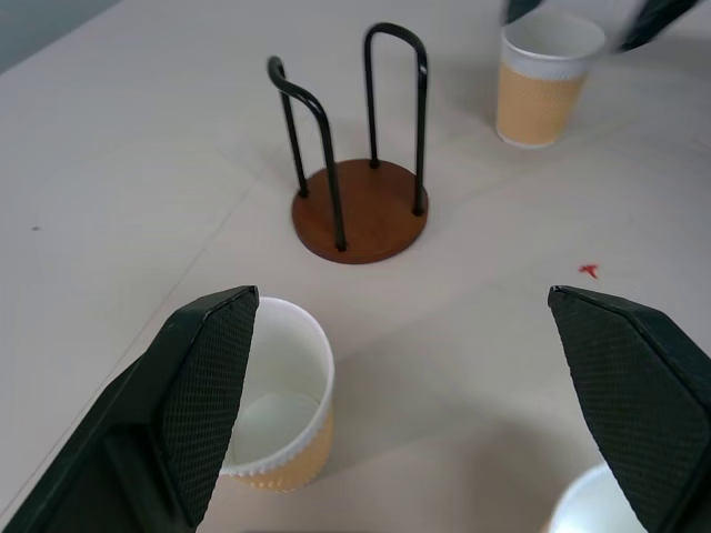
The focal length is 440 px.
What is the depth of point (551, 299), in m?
0.105
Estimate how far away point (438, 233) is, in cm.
32.2
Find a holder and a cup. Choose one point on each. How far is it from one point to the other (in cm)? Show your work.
Holder: pixel (383, 204), depth: about 33.4 cm
Cup: pixel (537, 89), depth: about 32.0 cm
Gap across the image: about 14.0 cm
Depth gap = 33.4 - 32.0 = 1.4 cm
Straight-line distance = sqrt(gap across the image^2 + depth gap^2) = sqrt(14.0^2 + 1.4^2) = 14.1 cm
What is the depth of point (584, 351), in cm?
8.9
